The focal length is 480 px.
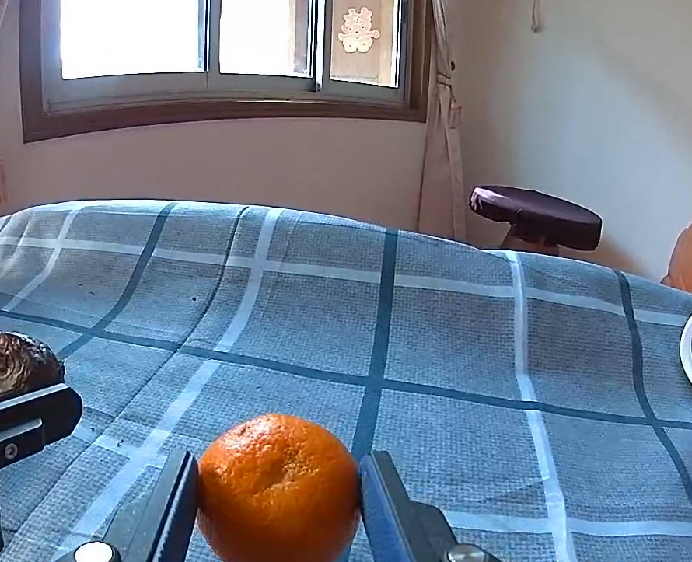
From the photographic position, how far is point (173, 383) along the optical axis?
0.272 m

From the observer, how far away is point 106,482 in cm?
18.8

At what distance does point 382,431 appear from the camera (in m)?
0.252

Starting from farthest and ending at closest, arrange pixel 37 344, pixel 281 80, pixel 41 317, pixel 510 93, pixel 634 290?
pixel 510 93 > pixel 281 80 > pixel 634 290 > pixel 41 317 > pixel 37 344

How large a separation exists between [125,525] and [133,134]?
1322mm

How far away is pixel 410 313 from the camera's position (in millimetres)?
356

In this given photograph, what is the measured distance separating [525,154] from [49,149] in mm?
2161

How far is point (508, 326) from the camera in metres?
0.344

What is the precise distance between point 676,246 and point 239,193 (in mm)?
1745

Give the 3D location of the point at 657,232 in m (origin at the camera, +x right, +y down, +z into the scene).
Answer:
(1.550, -0.284, 1.995)

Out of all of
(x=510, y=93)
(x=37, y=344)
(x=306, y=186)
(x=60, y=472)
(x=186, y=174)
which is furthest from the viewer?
(x=510, y=93)

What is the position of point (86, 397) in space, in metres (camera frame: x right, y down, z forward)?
(-0.152, 0.067, 0.246)

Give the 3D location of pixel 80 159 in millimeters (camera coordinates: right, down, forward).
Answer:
(-678, -340, 1086)

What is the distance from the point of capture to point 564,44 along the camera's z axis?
202.7 centimetres

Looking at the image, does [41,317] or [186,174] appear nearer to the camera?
[41,317]

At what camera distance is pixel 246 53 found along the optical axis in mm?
1530

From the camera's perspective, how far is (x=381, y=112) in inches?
79.65

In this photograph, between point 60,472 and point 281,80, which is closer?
point 60,472

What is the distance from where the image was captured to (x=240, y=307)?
0.361 metres

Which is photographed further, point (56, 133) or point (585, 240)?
point (585, 240)

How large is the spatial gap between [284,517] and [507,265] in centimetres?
31.2

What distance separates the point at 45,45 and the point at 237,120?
66.6 cm

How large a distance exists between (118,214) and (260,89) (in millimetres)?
1307
